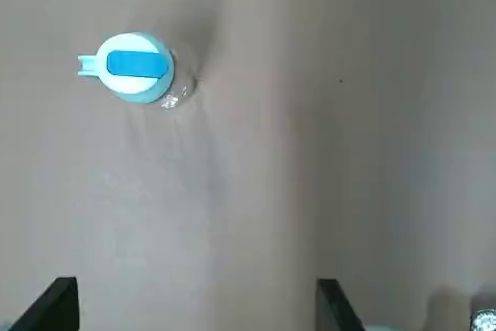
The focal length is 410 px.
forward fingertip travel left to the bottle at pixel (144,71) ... 8 in
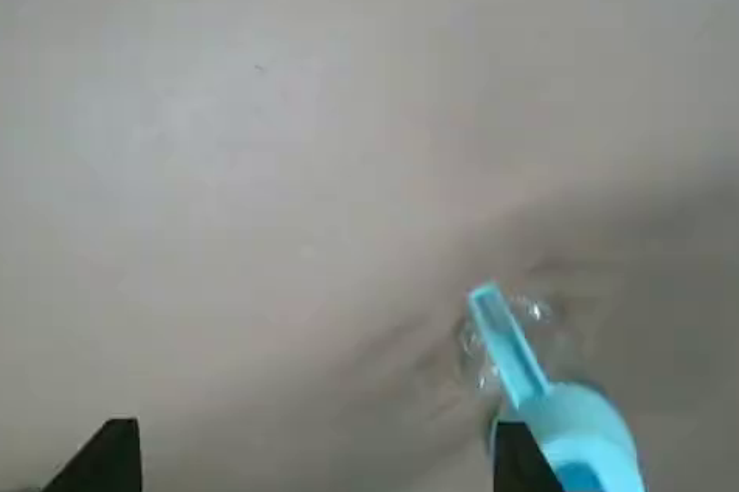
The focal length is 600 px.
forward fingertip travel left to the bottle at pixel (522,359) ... 6 in
